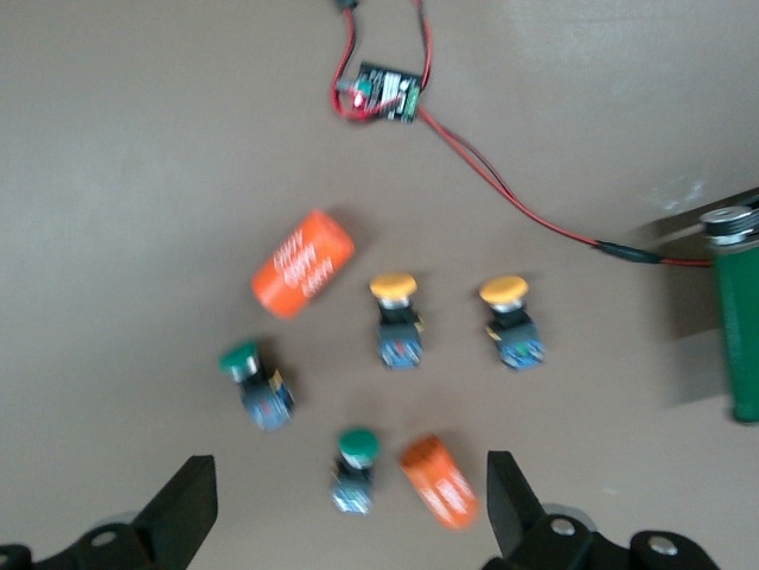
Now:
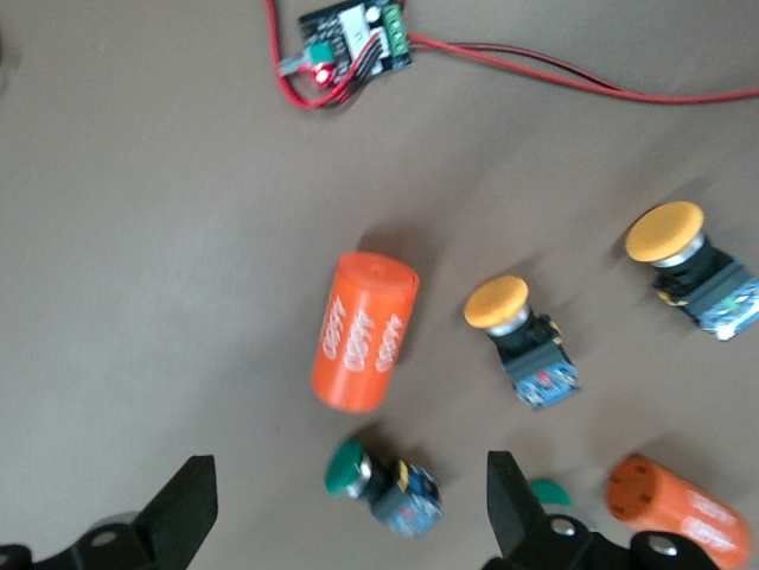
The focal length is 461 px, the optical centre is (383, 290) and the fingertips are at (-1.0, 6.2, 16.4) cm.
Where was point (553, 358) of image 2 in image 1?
[411, 336]
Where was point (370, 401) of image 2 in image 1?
[286, 312]
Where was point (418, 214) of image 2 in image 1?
[372, 210]
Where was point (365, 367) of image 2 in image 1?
[297, 286]
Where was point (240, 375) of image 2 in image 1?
[195, 260]
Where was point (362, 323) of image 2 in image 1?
[309, 254]
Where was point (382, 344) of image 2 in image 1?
[314, 277]
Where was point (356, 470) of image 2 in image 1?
[246, 362]
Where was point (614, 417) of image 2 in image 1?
[431, 402]
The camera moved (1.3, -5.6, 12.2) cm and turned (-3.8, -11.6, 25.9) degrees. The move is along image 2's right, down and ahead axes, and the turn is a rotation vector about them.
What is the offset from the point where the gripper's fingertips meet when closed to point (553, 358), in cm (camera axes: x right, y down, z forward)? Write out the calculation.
In image 1: (411, 336)
Lens distortion: small
Corrected for the turn = (411, 336) rotated by (3.8, 11.6, -25.9) degrees = (515, 269)
Disparity in y = 269 − 358 = -89 px
Pixels from centre = 269 − 290 = -21 px
Depth = (focal length × move down − pixels from centre × move ahead) / disparity = (461 × (-5.6) − (-21) × 12.2) / (-89) = (-2581.6 − (-256.2)) / (-89) = -2325.4 / (-89) = 26.1 cm
Right of the camera = (x − centre x) × depth / focal length = (553 − 383) × 26.1 / 461 = 9.6 cm
Down from the camera = (y − centre y) × depth / focal length = (358 − 290) × 26.1 / 461 = 3.8 cm
Offset = (right, down, depth) − fingertips = (9.6, 3.8, 26.1) − (-1.0, 6.2, 16.4) = (10.6, -2.4, 9.7) cm
Between the fingers? no
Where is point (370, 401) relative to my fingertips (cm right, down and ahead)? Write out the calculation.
In image 1: (286, 312)
Lens distortion: small
Corrected for the turn = (286, 312) rotated by (3.8, 11.6, -25.9) degrees = (390, 301)
Disparity in y = 301 − 401 = -100 px
Pixels from centre = 301 − 290 = 11 px
Depth = (focal length × move down − pixels from centre × move ahead) / disparity = (461 × (-5.6) − 11 × 12.2) / (-100) = (-2581.6 − 134.2) / (-100) = -2715.8 / (-100) = 27.2 cm
Right of the camera = (x − centre x) × depth / focal length = (370 − 383) × 27.2 / 461 = -0.8 cm
Down from the camera = (y − centre y) × depth / focal length = (401 − 290) × 27.2 / 461 = 6.5 cm
Offset = (right, down, depth) − fingertips = (-0.8, 6.5, 27.2) − (-1.0, 6.2, 16.4) = (0.2, 0.3, 10.8) cm
Between the fingers? no
